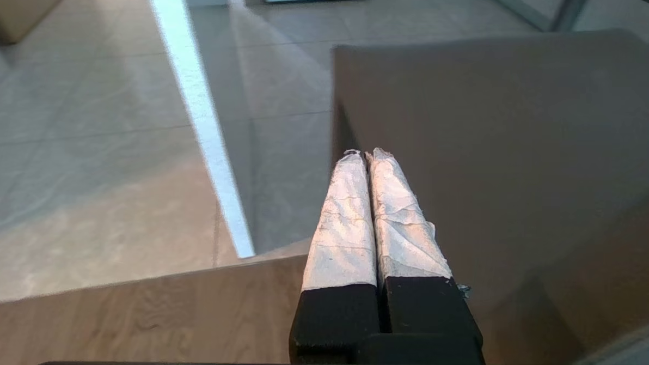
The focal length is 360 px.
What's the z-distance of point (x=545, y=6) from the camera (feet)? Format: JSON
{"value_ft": 5.7}
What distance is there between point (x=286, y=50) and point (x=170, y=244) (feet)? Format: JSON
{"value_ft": 3.7}
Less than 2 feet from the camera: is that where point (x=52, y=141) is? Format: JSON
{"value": false}
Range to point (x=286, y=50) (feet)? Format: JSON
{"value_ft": 5.6}
